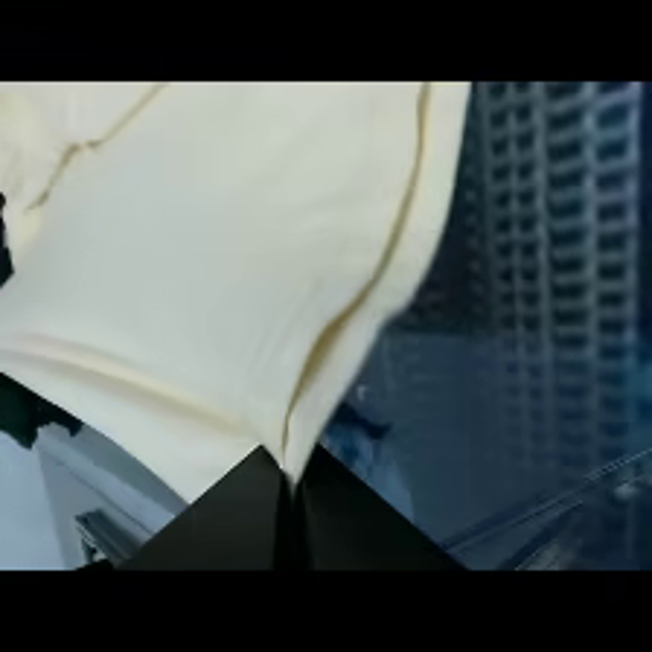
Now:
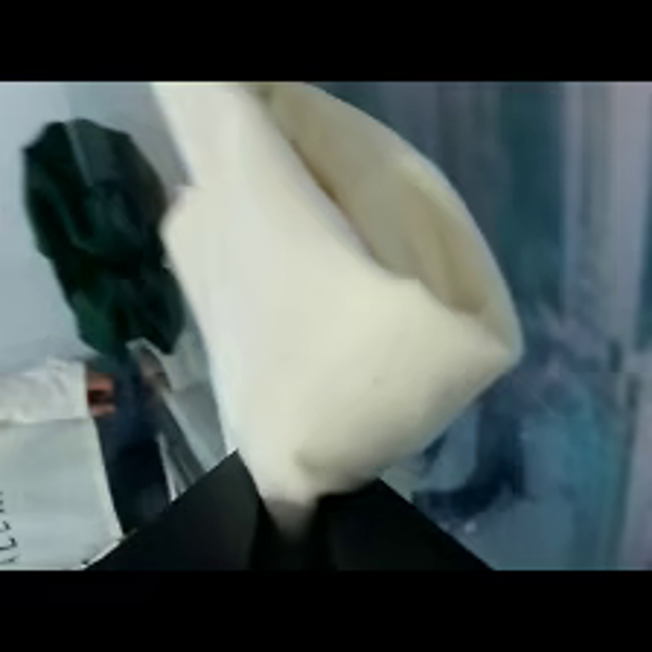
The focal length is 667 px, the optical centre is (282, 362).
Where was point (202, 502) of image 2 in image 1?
on the gripper
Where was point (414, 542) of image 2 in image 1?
on the gripper
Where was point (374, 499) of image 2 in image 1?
on the gripper
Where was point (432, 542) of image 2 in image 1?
on the gripper
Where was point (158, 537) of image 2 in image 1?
on the gripper
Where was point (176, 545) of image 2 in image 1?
on the gripper
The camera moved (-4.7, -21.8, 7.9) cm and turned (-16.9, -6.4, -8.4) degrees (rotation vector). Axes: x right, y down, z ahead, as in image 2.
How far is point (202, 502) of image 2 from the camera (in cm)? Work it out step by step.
Same point in image 1: it moves with the camera, so can't triangulate
Depth by eye ~ 14.5 cm
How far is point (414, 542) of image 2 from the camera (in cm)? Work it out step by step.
Same point in image 1: it moves with the camera, so can't triangulate
Depth by eye ~ 13.6 cm
